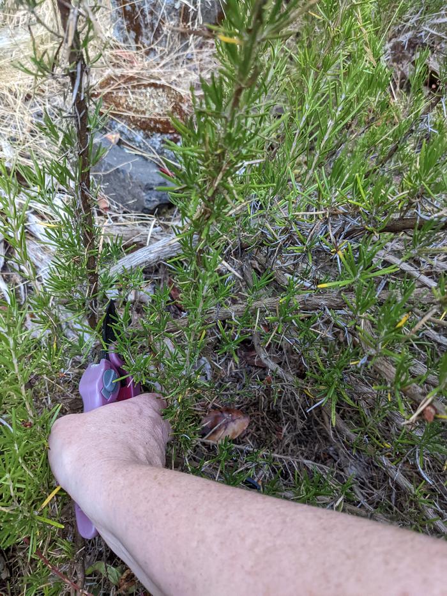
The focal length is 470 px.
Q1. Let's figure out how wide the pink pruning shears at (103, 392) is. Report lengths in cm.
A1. 4.8 cm

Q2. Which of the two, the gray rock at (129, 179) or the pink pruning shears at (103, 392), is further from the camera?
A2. The gray rock

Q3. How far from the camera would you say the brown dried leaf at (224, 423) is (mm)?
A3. 445 mm

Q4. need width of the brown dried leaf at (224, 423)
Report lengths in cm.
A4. 3.0 cm

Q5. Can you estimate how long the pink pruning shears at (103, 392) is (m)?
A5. 0.195 m

